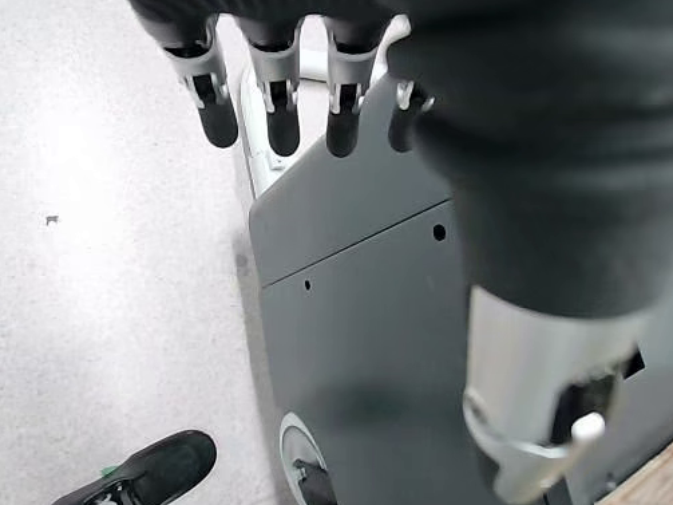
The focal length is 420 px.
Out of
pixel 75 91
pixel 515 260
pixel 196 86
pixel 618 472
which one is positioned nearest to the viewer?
pixel 515 260

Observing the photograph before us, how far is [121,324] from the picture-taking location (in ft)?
1.720

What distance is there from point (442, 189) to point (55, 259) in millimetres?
487

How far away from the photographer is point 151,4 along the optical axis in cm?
8.0

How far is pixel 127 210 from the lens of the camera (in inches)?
22.71

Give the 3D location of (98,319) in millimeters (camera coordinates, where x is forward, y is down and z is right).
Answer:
(515, 84, -299)

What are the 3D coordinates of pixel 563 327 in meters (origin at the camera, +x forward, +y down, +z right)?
(0.065, 0.012, 0.035)

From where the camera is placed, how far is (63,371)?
47.9 cm

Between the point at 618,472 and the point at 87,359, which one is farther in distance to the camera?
the point at 87,359

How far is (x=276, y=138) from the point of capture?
0.618ft

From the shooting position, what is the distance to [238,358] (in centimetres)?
58.3

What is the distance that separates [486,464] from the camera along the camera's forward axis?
8.9 centimetres

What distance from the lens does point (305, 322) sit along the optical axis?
1.476ft

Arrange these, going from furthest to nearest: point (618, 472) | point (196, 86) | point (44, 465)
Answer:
point (44, 465)
point (618, 472)
point (196, 86)

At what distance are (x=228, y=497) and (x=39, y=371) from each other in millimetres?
274

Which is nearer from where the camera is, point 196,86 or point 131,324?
point 196,86

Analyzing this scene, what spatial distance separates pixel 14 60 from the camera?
22.33 inches

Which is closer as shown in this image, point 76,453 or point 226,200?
point 76,453

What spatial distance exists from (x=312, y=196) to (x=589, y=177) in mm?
365

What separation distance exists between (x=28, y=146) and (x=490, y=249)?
651 mm

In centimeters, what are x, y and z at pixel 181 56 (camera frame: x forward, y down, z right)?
(11.7, -5.3, -4.2)

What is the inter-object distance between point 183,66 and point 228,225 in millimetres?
535

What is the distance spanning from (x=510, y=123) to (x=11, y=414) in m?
0.577
